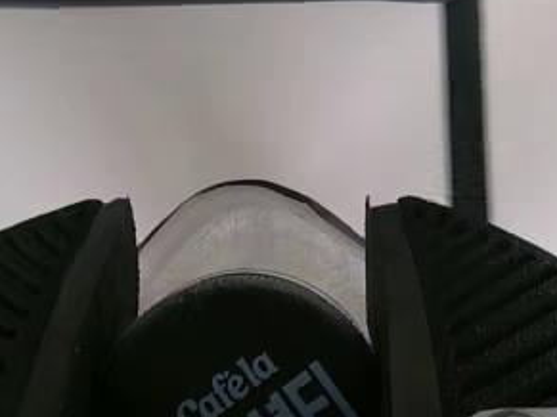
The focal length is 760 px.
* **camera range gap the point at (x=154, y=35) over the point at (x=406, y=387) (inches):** 10.1
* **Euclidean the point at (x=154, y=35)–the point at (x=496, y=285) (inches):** 10.6
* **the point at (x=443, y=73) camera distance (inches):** 13.2
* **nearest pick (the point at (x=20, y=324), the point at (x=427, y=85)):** point at (x=20, y=324)
